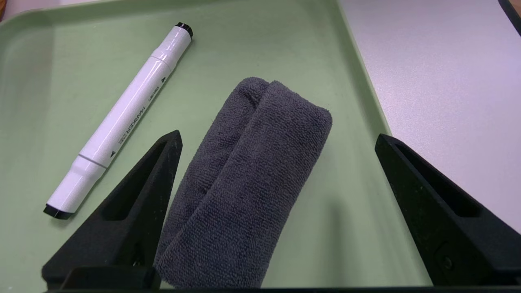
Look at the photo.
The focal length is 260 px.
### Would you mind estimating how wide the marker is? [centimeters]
1.8

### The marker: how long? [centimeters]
15.3

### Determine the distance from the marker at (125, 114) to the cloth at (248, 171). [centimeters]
9.9

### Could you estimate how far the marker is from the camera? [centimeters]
16.8

